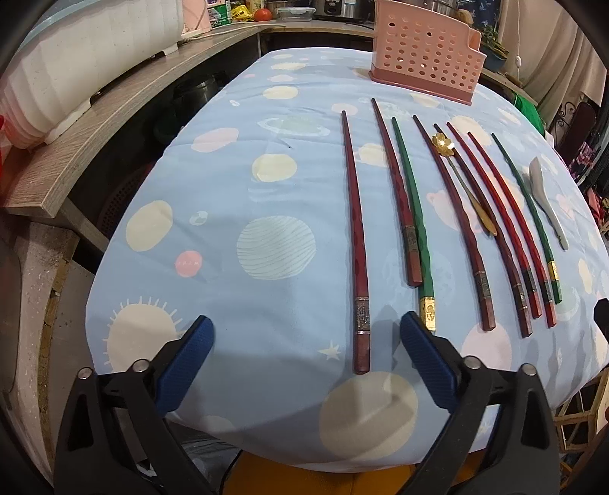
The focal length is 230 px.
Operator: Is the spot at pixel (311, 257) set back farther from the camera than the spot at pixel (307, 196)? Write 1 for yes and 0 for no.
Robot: 0
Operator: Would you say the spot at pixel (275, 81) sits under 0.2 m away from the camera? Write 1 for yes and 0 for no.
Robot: 0
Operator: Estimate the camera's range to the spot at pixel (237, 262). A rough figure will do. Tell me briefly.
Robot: About 0.14 m.
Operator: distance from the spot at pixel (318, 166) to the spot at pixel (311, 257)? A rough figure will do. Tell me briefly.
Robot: About 0.08 m.
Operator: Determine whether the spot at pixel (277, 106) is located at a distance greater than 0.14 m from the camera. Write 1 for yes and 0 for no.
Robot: 1
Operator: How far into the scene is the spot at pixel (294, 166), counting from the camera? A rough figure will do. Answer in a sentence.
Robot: It's 0.18 m away.
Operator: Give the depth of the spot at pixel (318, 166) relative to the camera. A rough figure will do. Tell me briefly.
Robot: 0.18 m or so.
